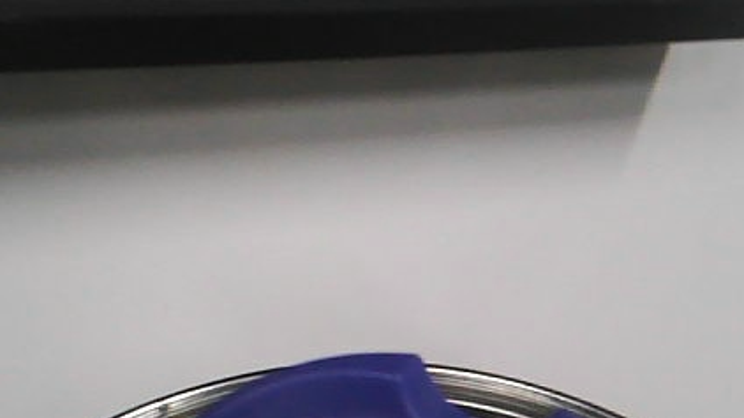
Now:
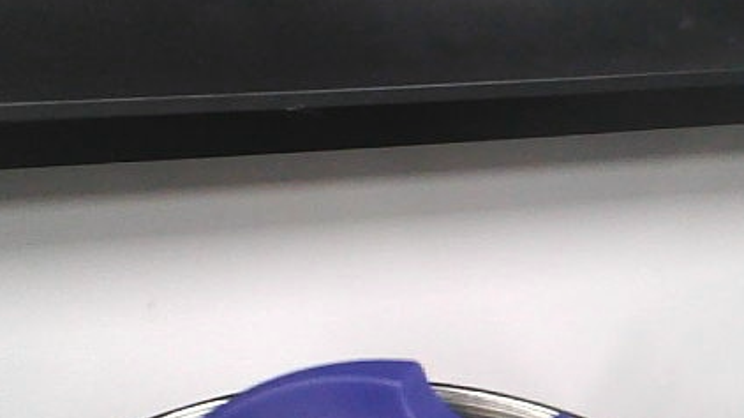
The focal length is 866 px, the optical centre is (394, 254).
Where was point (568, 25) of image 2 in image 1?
out of view
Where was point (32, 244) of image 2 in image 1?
out of view
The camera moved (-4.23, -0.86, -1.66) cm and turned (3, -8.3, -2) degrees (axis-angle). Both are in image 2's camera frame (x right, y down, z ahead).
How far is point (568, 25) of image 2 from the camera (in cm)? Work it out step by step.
Match in image 1: out of view, so can't triangulate
Estimated depth: about 35.1 cm
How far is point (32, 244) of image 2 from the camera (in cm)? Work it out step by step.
Match in image 1: out of view, so can't triangulate
Estimated depth: about 36.4 cm
